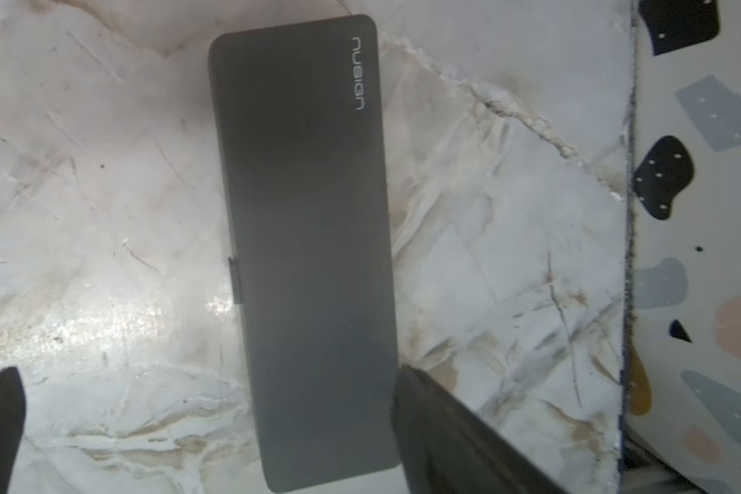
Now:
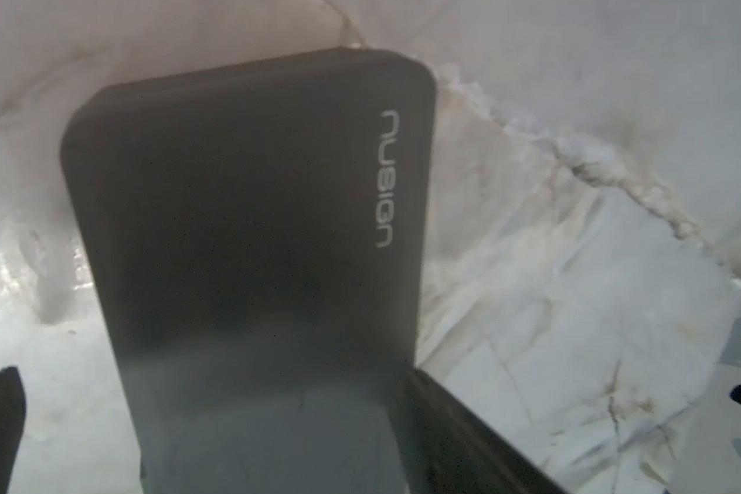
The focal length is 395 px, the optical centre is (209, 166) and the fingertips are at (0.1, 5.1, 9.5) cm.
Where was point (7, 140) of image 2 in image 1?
[177, 65]
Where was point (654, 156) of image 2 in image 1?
[534, 99]
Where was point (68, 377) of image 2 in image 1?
[187, 224]
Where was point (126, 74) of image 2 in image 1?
[239, 28]
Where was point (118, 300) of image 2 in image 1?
[228, 132]
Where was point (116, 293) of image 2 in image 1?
[227, 127]
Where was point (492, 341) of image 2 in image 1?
[455, 226]
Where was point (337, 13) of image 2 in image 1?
[345, 9]
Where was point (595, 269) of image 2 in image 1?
[514, 175]
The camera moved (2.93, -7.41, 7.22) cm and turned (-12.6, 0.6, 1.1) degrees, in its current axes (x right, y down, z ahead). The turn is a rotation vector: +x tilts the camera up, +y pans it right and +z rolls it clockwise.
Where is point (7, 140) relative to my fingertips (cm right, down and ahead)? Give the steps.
In image 1: (177, 65)
Lens distortion: small
Without the rotation = (177, 65) rotated by (12.6, -0.6, -1.1) degrees = (167, -34)
Parallax in y = -34 - 140 = -174 px
Pixels from centre = -34 - 166 = -200 px
Depth = (focal length * move down - pixels from centre * move ahead) / parallax = (395 * (-7.41) - (-200) * 7.22) / (-174) = (-2926.95 - (-1444)) / (-174) = -1482.95 / (-174) = 8.5 cm
Right of the camera = (x - centre x) * depth / focal length = (7 - 209) * 8.5 / 395 = -4.3 cm
Down from the camera = (y - centre y) * depth / focal length = (140 - 166) * 8.5 / 395 = -0.6 cm
From the fingertips = (right, down, depth) - fingertips = (-4.3, -0.6, 8.5) - (0.1, 5.1, 9.5) = (-4.4, -5.7, -1.0) cm
Between the fingers? no
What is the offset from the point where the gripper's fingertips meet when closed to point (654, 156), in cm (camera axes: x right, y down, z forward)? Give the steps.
In image 1: (534, 99)
Lens distortion: small
Without the rotation = (534, 99) rotated by (12.6, -0.6, -1.1) degrees = (546, -1)
Parallax in y = -1 - 156 = -157 px
Pixels from centre = -1 - 166 = -167 px
Depth = (focal length * move down - pixels from centre * move ahead) / parallax = (395 * (-7.41) - (-167) * 7.22) / (-157) = (-2926.95 - (-1205.74)) / (-157) = -1721.21 / (-157) = 11.0 cm
Right of the camera = (x - centre x) * depth / focal length = (654 - 209) * 11.0 / 395 = 12.4 cm
Down from the camera = (y - centre y) * depth / focal length = (156 - 166) * 11.0 / 395 = -0.3 cm
From the fingertips = (right, down, depth) - fingertips = (12.4, -0.3, 11.0) - (0.1, 5.1, 9.5) = (12.3, -5.4, 1.5) cm
Between the fingers? no
